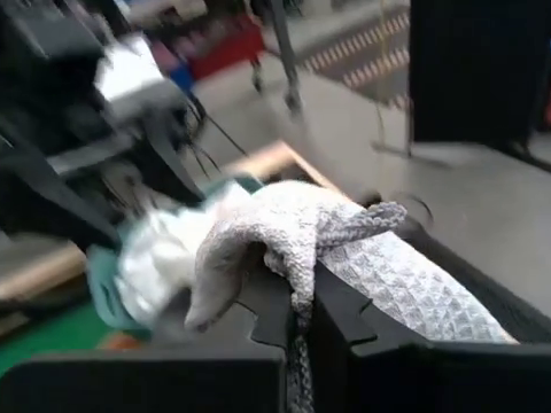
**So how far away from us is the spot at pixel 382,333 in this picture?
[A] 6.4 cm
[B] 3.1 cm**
[A] 6.4 cm

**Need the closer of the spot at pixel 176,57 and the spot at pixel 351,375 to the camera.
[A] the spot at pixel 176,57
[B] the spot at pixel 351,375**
[B] the spot at pixel 351,375

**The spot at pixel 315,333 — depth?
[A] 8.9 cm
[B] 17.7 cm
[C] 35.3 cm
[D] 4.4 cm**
[A] 8.9 cm

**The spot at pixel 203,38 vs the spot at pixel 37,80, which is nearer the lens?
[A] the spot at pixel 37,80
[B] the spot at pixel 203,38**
[A] the spot at pixel 37,80

